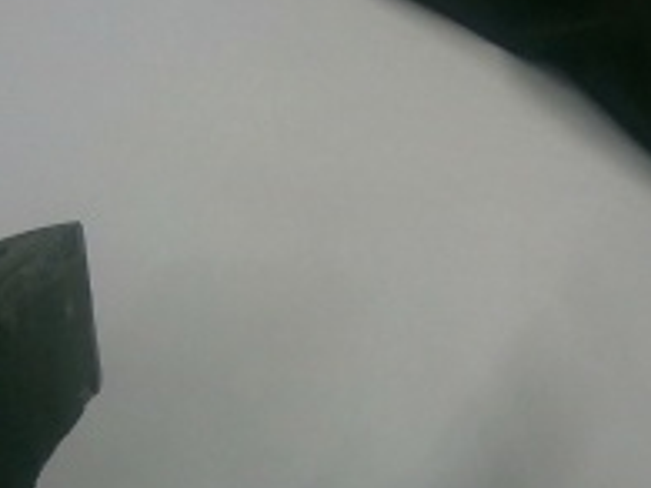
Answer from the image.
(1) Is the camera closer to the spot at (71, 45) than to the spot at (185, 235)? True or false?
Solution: false
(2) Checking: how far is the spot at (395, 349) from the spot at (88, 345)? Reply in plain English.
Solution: About 3.6 inches.
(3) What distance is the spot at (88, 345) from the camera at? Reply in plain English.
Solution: Its depth is about 3.6 inches.
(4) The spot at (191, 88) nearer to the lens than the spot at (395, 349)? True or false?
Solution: false
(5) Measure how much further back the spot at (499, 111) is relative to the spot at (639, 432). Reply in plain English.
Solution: 2.4 inches, approximately.
